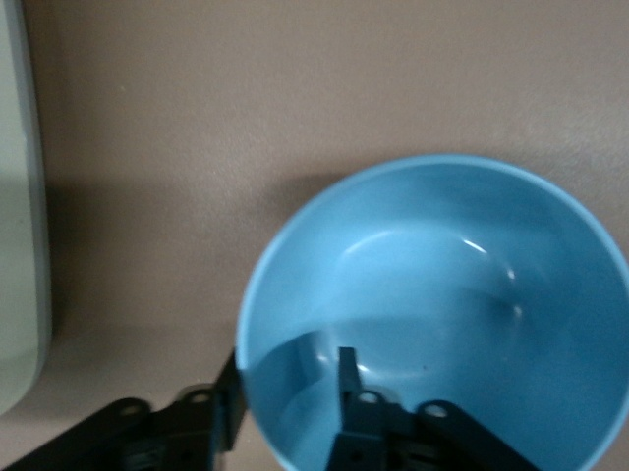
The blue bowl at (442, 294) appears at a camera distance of 7in.
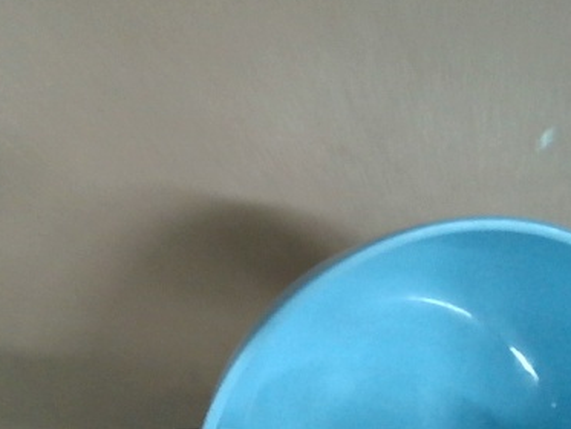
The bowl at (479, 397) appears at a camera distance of 7in.
